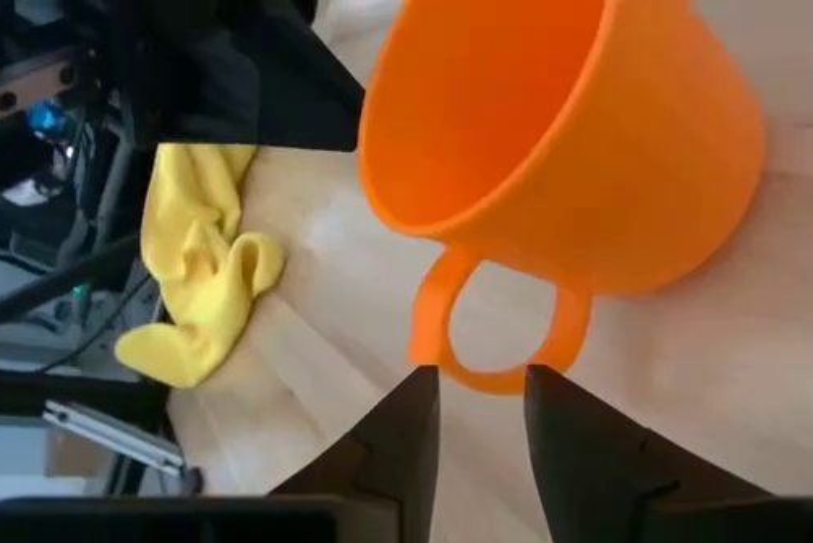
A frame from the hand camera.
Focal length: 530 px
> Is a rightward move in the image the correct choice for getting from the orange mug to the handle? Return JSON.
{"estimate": "no"}
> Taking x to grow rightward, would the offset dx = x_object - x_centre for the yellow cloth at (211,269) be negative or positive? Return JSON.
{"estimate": "negative"}
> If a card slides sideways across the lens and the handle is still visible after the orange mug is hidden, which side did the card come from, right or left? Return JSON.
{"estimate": "right"}
